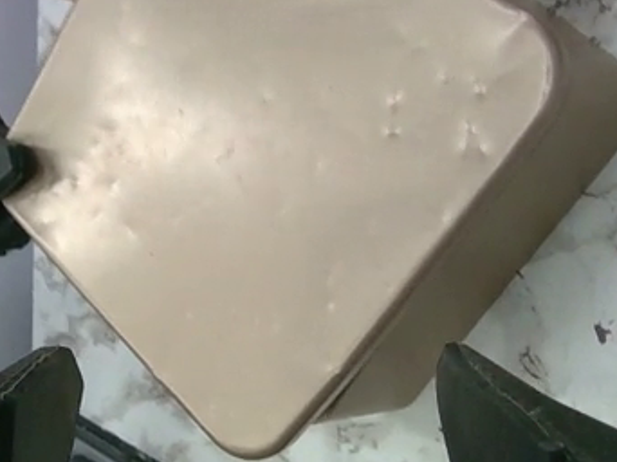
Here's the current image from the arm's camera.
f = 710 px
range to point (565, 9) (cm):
27.1
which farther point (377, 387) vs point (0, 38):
point (0, 38)
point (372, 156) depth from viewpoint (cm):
23.6
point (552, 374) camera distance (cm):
26.9
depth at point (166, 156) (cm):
27.3
